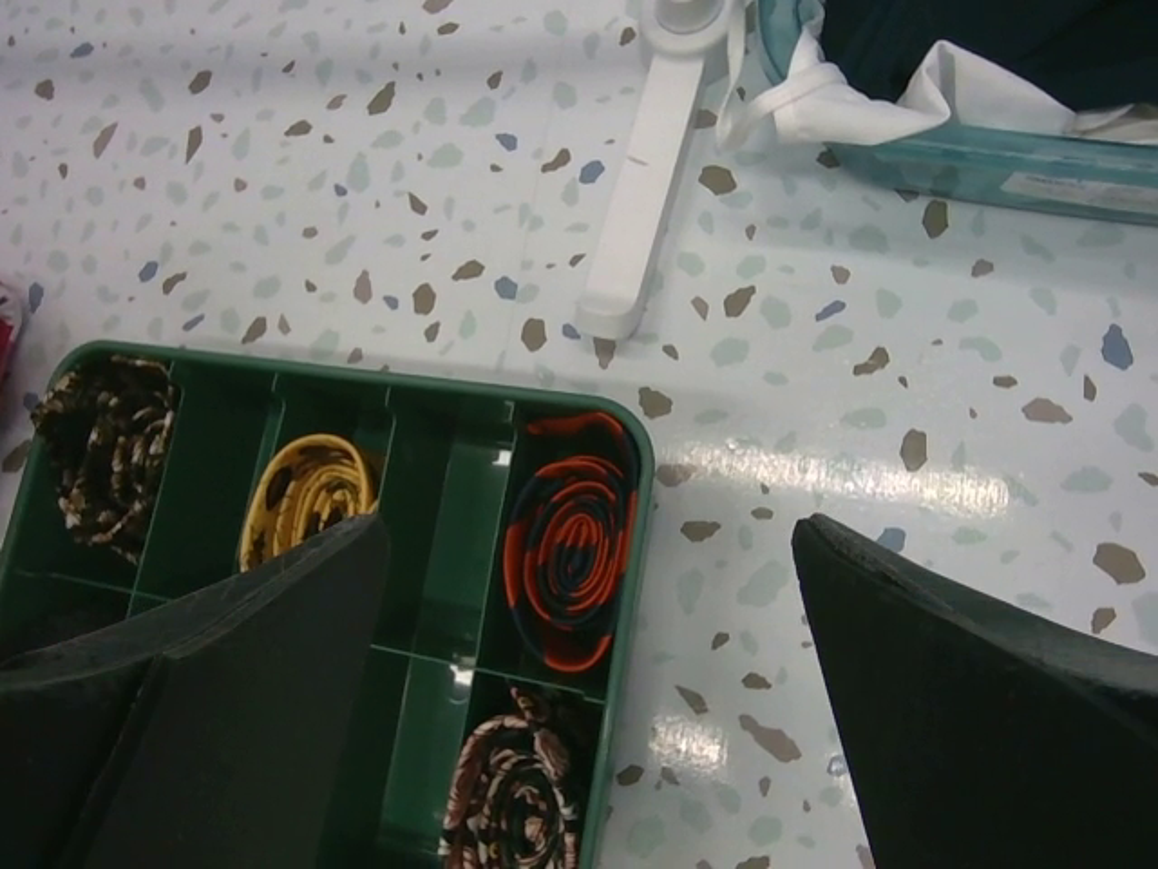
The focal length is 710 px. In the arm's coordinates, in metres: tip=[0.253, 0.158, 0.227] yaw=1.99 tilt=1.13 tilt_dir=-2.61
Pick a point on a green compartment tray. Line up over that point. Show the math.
Green compartment tray: pixel (625, 545)
Spot straight below the gripper: (692, 580)
Gap right in the image ≈ -0.022 m
Gap up in the image ≈ 0.011 m
Image right, in the arm's axes = (cos(yaw), sin(yaw)) = (cos(1.99), sin(1.99)) = (-0.407, 0.913)
Image up, in the arm's axes = (-sin(yaw), cos(yaw)) = (-0.913, -0.407)
Move = gap right × image right + gap up × image up = -0.022 × (-0.407, 0.913) + 0.011 × (-0.913, -0.407) = (-0.001, -0.025) m
Goal = tip + move = (0.253, 0.158) + (-0.001, -0.025) = (0.252, 0.133) m
Length of the move = √((-0.001)² + (-0.025)²) = 0.025 m
Already lined up (within 0.02 m)? 0.025 ≥ 0.02, so no
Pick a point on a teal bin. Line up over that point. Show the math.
Teal bin: pixel (1014, 169)
Spot straight below the gripper: (692, 580)
Gap right in the image ≈ 0.141 m
Gap up in the image ≈ 0.155 m
Image right, in the arm's axes = (cos(yaw), sin(yaw)) = (cos(1.99), sin(1.99)) = (-0.407, 0.913)
Image up, in the arm's axes = (-sin(yaw), cos(yaw)) = (-0.913, -0.407)
Move = gap right × image right + gap up × image up = 0.141 × (-0.407, 0.913) + 0.155 × (-0.913, -0.407) = (-0.199, 0.066) m
Goal = tip + move = (0.253, 0.158) + (-0.199, 0.066) = (0.054, 0.224) m
Length of the move = √((-0.199)² + 0.066²) = 0.210 m
Already lined up (within 0.02 m)? 0.210 ≥ 0.02, so no
